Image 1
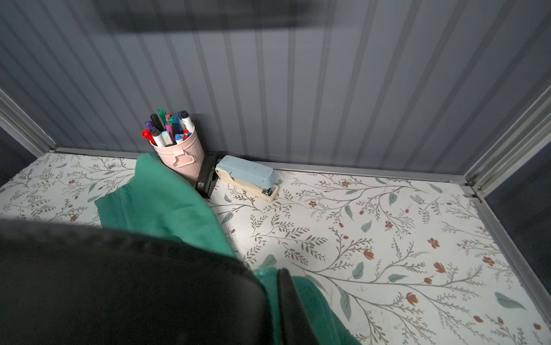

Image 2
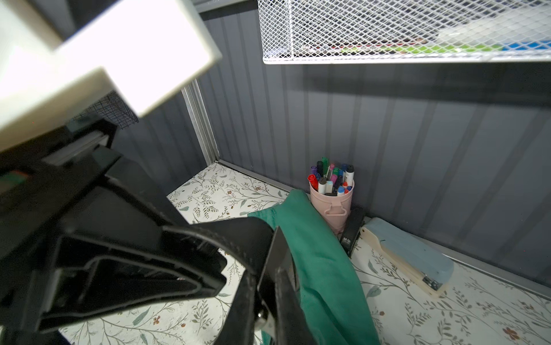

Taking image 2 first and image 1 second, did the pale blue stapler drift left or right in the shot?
Left
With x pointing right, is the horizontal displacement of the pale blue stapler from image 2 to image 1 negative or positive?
Negative
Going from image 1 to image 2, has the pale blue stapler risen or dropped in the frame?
Dropped
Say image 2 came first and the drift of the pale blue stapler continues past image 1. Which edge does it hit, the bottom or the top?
The top
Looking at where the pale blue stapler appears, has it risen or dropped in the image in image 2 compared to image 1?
Dropped
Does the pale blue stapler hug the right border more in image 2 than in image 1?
Yes
